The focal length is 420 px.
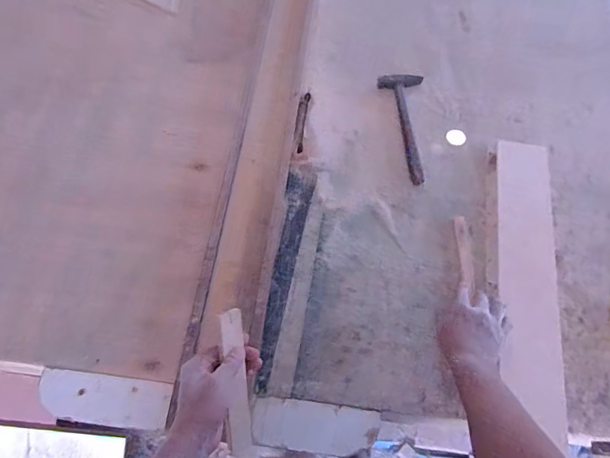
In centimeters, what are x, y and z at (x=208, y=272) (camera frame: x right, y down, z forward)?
(-17.0, 7.5, 72.6)

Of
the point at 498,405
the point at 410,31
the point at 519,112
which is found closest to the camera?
the point at 498,405

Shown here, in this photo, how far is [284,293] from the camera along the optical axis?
2.452 feet

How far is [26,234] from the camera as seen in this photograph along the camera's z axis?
0.74 meters

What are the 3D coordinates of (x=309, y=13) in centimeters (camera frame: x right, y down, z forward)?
(0.7, -51.5, 102.7)

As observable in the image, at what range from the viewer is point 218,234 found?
759 millimetres

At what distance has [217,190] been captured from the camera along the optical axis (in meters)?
0.80

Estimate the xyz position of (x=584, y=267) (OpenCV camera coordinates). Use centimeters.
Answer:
(49.1, 6.9, 78.0)

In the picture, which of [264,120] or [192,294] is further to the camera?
[264,120]

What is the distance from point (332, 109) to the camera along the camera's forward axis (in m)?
0.92

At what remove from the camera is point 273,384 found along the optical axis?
0.68 metres

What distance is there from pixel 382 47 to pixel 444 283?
0.58 m

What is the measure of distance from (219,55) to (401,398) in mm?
785

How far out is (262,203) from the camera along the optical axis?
797 millimetres

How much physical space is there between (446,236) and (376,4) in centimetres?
63.8

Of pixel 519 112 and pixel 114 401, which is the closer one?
pixel 114 401

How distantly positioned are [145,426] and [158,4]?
3.036 feet

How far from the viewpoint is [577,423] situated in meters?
0.68

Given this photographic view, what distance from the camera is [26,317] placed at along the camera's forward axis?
712 mm

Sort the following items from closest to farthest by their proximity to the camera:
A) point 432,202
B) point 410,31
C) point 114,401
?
point 114,401 → point 432,202 → point 410,31

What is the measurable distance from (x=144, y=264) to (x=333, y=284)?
0.33m

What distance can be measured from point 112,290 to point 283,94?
1.719 ft
